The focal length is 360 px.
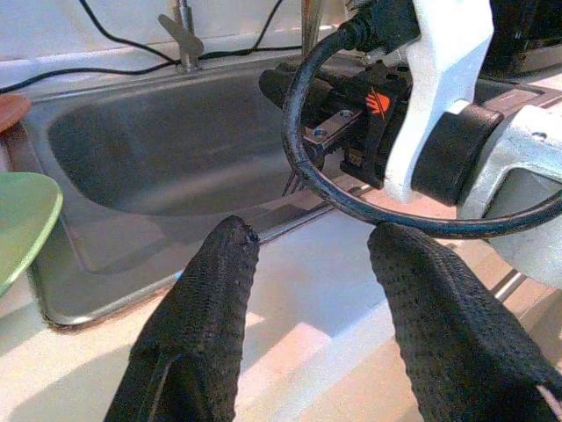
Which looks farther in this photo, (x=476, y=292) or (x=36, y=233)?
(x=36, y=233)

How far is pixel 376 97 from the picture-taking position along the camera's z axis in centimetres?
15.3

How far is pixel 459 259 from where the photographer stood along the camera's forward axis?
0.255 ft

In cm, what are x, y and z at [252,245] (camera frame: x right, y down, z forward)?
(-0.9, 1.0, 10.4)

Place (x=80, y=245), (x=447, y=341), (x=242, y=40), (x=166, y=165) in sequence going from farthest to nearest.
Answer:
(x=242, y=40) → (x=166, y=165) → (x=80, y=245) → (x=447, y=341)

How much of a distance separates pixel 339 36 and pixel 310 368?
11.9 centimetres

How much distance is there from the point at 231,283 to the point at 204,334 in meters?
0.016

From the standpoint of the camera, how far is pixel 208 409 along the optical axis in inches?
2.37

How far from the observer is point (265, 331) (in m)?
0.141

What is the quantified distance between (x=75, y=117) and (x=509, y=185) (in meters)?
0.443

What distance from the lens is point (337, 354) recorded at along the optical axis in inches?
5.58

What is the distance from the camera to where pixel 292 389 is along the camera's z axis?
0.130 metres

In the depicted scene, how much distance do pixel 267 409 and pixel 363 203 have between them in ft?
0.263

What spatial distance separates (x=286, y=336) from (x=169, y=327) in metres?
0.083

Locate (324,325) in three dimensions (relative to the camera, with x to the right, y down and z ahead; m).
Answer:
(0.016, 0.047, 0.143)

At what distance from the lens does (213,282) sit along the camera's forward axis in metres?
0.073

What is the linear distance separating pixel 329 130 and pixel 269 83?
0.079 meters

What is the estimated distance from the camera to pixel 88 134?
0.426 metres

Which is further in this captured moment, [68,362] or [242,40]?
[242,40]

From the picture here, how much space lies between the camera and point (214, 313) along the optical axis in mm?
67

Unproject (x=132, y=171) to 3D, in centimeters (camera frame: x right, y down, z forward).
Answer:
(-21.3, -5.4, 49.0)

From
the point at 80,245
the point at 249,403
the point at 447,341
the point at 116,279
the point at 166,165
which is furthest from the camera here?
the point at 166,165

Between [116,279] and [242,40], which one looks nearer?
[116,279]
